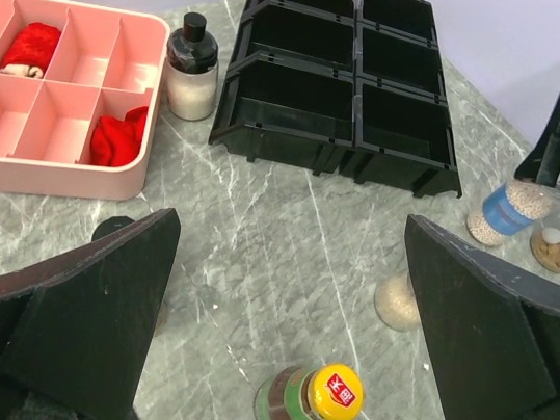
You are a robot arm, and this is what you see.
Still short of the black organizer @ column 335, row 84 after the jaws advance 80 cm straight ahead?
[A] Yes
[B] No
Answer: [B]
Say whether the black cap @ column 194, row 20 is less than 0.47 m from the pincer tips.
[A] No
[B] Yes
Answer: [B]
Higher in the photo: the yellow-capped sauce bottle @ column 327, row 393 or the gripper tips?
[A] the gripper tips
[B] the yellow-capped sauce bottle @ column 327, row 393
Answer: [A]
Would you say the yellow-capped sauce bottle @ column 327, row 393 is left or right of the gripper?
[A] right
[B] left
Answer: [A]
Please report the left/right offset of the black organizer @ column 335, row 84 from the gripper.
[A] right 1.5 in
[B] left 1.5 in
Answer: [A]
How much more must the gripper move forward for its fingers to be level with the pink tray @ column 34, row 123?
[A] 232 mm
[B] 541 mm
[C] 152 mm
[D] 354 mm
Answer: [A]
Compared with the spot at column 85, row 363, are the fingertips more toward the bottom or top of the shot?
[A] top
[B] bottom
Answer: [A]
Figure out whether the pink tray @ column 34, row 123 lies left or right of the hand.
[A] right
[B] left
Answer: [B]
